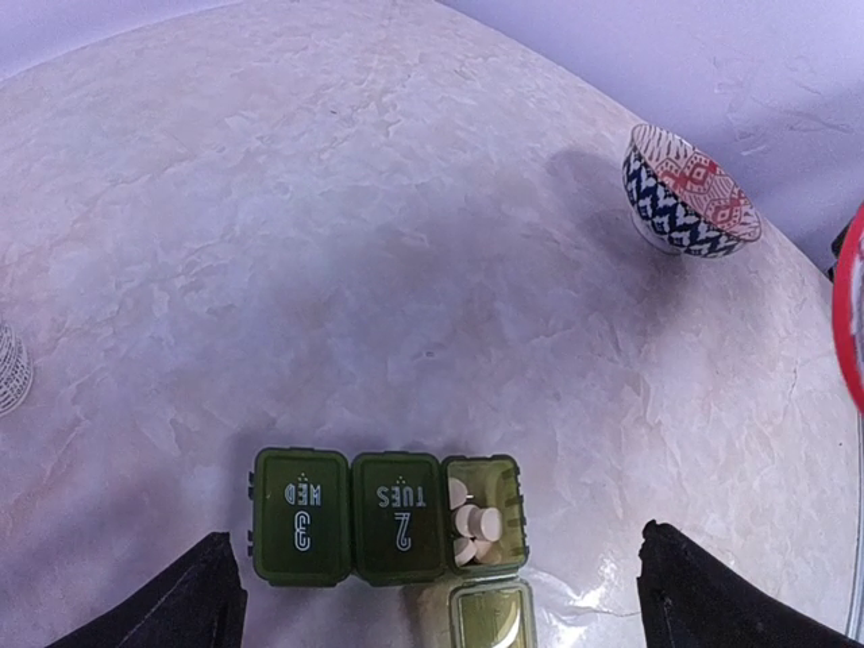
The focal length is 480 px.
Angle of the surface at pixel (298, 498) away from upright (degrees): 85°
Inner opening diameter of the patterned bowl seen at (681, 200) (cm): 11.1 cm
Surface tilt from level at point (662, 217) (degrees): 68°
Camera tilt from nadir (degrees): 39°
